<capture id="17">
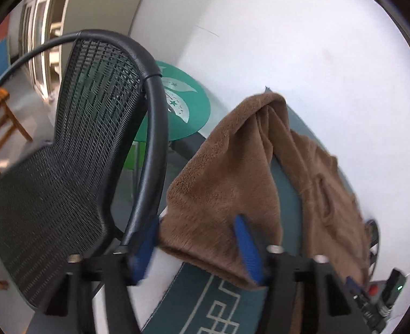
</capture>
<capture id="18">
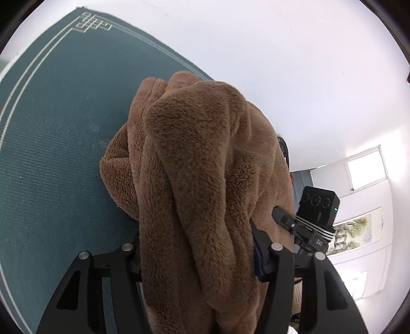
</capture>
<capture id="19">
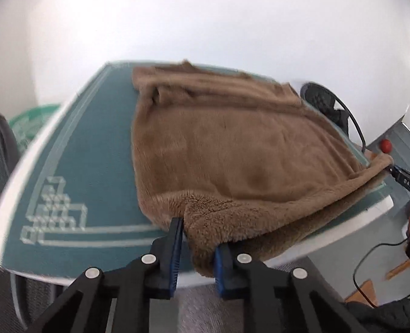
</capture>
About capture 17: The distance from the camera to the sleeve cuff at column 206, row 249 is 0.11 m.
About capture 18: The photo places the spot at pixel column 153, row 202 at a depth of 0.07 m.
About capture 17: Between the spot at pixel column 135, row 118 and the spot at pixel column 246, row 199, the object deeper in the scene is the spot at pixel column 135, row 118.
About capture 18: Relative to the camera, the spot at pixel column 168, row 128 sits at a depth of 0.07 m.
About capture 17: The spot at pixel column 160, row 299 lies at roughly 0.09 m from the camera.
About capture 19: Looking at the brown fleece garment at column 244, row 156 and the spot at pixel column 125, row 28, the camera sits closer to the brown fleece garment at column 244, row 156.
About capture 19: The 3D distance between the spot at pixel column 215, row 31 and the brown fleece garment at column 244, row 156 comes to 0.67 m.
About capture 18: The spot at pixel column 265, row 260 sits 0.07 m from the camera.
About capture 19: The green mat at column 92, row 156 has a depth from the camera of 0.21 m.
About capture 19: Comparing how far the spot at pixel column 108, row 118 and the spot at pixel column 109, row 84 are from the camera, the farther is the spot at pixel column 109, row 84.
